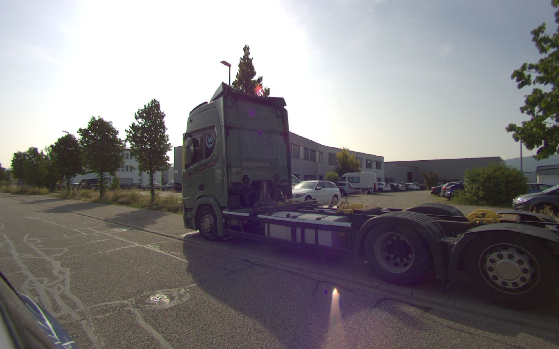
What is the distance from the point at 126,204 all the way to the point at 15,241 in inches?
421

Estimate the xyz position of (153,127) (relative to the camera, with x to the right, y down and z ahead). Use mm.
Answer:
(-6807, -2489, 16209)

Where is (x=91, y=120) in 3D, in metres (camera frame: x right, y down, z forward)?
(-13.40, -3.79, 21.20)

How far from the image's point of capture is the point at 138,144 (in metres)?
15.3

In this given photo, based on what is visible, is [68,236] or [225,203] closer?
[225,203]

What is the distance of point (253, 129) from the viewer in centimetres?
772

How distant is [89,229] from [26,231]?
1680 mm

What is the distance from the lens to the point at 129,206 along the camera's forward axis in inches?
682

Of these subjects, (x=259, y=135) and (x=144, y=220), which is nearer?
(x=259, y=135)

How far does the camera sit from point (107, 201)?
66.4ft

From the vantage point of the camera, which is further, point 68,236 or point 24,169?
point 24,169

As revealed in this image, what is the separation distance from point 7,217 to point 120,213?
14.0 ft

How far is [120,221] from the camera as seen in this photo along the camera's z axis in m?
11.2

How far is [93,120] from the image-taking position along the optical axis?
2128 cm

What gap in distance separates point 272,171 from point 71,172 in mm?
25658

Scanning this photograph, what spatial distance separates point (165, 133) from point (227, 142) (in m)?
11.5

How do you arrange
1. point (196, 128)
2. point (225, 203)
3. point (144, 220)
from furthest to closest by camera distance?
point (144, 220), point (196, 128), point (225, 203)

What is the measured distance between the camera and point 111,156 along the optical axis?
2150 cm

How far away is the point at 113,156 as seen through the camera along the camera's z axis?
21.4 metres

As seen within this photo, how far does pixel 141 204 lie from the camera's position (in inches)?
646

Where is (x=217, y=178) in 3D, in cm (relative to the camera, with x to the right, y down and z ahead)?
(-140, 12, 703)

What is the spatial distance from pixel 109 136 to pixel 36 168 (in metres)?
23.4

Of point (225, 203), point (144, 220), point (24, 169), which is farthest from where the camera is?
point (24, 169)
